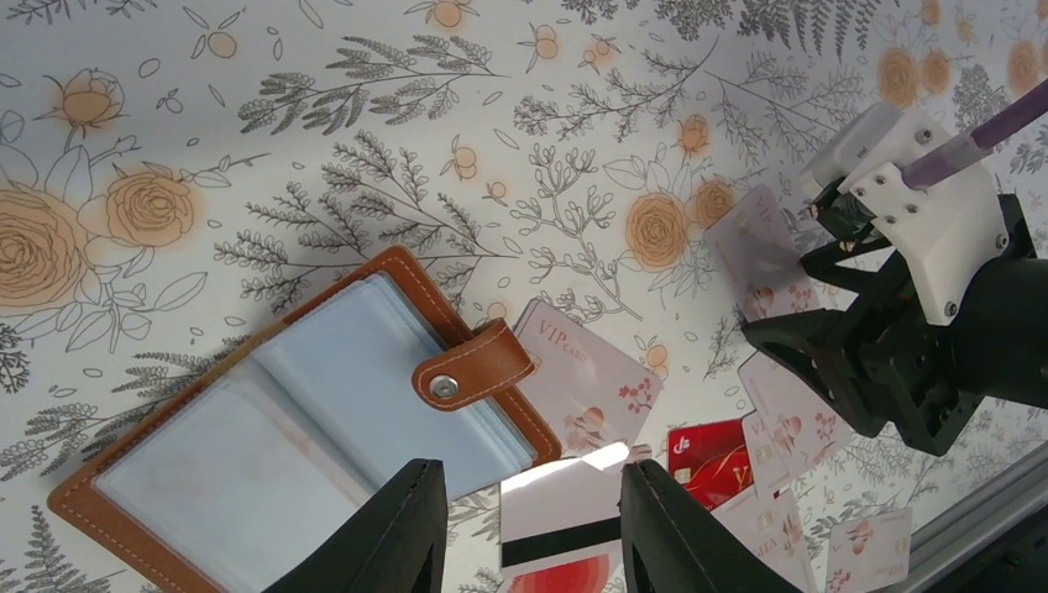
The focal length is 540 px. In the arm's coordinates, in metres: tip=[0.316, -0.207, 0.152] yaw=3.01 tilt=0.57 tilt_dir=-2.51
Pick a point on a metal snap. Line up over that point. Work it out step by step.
Metal snap: at (441, 386)
Going straight down, the gripper lands at: (418, 383)
Gap right in the image ~ 0.007 m
Gap up in the image ~ -0.001 m
Image right, in the arm's axes = (cos(yaw), sin(yaw)) = (cos(3.01), sin(3.01)) = (-0.991, 0.131)
Image up, in the arm's axes = (-sin(yaw), cos(yaw)) = (-0.131, -0.991)
Move = gap right * image right + gap up * image up = 0.007 * (-0.991, 0.131) + (-0.001) * (-0.131, -0.991) = (-0.007, 0.002) m
New position = tip + move = (0.316, -0.207) + (-0.007, 0.002) = (0.309, -0.205) m
Length of the move = sqrt((-0.007)**2 + 0.002**2) = 0.007 m
Lined up already (within 0.02 m)? 0.007 < 0.02, so yes
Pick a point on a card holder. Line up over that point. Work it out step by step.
Card holder: at (224, 488)
Going straight down, the gripper lands at: (418, 383)
Gap right in the image ~ -0.064 m
Gap up in the image ~ -0.040 m
Image right, in the arm's axes = (cos(yaw), sin(yaw)) = (cos(3.01), sin(3.01)) = (-0.991, 0.131)
Image up, in the arm's axes = (-sin(yaw), cos(yaw)) = (-0.131, -0.991)
Move = gap right * image right + gap up * image up = -0.064 * (-0.991, 0.131) + (-0.040) * (-0.131, -0.991) = (0.069, 0.031) m
New position = tip + move = (0.316, -0.207) + (0.069, 0.031) = (0.385, -0.176) m
Length of the move = sqrt(0.069**2 + 0.031**2) = 0.076 m
Lined up already (within 0.02 m)? 0.076 >= 0.02, so no
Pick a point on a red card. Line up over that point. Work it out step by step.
Red card: at (707, 447)
Going straight down, the gripper lands at: (418, 383)
Gap right in the image ~ 0.172 m
Gap up in the image ~ -0.064 m
Image right, in the arm's axes = (cos(yaw), sin(yaw)) = (cos(3.01), sin(3.01)) = (-0.991, 0.131)
Image up, in the arm's axes = (-sin(yaw), cos(yaw)) = (-0.131, -0.991)
Move = gap right * image right + gap up * image up = 0.172 * (-0.991, 0.131) + (-0.064) * (-0.131, -0.991) = (-0.162, 0.086) m
New position = tip + move = (0.316, -0.207) + (-0.162, 0.086) = (0.154, -0.121) m
Length of the move = sqrt((-0.162)**2 + 0.086**2) = 0.183 m
Lined up already (within 0.02 m)? 0.183 >= 0.02, so no
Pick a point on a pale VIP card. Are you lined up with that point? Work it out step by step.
Pale VIP card: at (748, 237)
Going straight down, the gripper lands at: (418, 383)
Gap right in the image ~ 0.199 m
Gap up in the image ~ 0.055 m
Image right, in the arm's axes = (cos(yaw), sin(yaw)) = (cos(3.01), sin(3.01)) = (-0.991, 0.131)
Image up, in the arm's axes = (-sin(yaw), cos(yaw)) = (-0.131, -0.991)
Move = gap right * image right + gap up * image up = 0.199 * (-0.991, 0.131) + 0.055 * (-0.131, -0.991) = (-0.204, -0.028) m
New position = tip + move = (0.316, -0.207) + (-0.204, -0.028) = (0.112, -0.235) m
Length of the move = sqrt((-0.204)**2 + (-0.028)**2) = 0.206 m
Lined up (within 0.02 m)? 0.206 >= 0.02, so no
